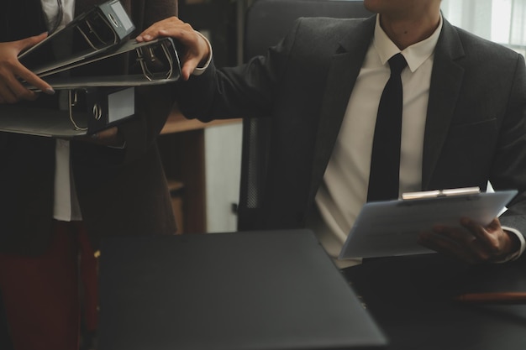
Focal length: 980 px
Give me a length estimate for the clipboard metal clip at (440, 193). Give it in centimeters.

11.3 centimeters

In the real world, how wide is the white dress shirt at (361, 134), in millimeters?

469 millimeters

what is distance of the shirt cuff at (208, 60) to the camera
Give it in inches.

68.2 inches

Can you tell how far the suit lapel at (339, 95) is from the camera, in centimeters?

179.5 centimeters

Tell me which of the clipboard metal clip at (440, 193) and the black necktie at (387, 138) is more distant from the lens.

the black necktie

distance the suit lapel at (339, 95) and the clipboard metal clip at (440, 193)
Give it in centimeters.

43.7 centimeters

